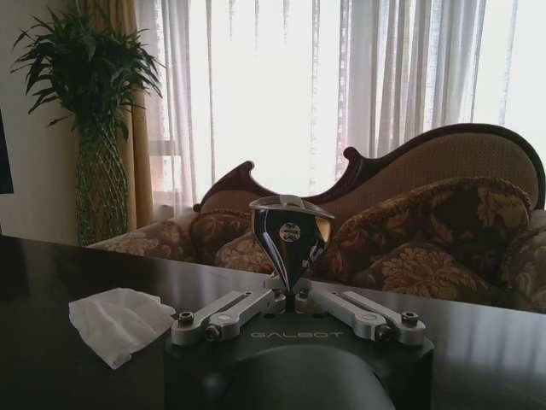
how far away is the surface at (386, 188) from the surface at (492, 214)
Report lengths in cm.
44.0
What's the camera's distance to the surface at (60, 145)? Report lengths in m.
2.522
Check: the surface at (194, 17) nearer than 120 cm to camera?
No
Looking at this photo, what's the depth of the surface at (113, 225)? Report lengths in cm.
204.1
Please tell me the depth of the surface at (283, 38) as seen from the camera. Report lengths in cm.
214.1
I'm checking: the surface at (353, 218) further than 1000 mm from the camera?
Yes
